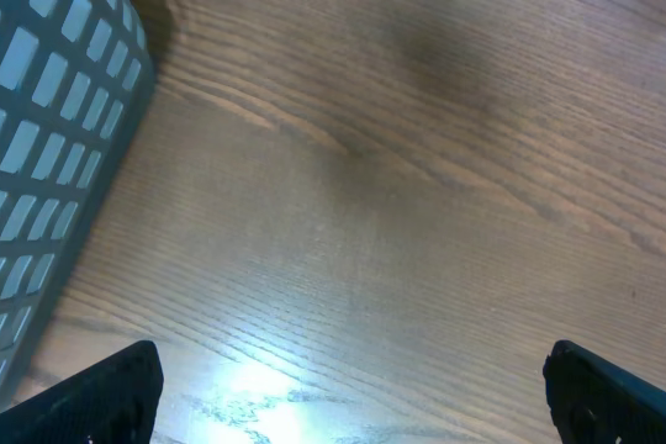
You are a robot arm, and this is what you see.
- Along the line the hand is pointing, how far ahead of the fingertips does the grey plastic basket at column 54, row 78 lie (centimetres)? A rough figure will do. Just the number.
= 14
- The grey plastic basket sideways from the fingers: how far (centimetres)? A rough figure will do.
= 15 to the left
- In the eye-in-hand camera, how far vertically is the grey plastic basket from the gripper's approach line (centimetres)? A rough figure will do.
= 5 up
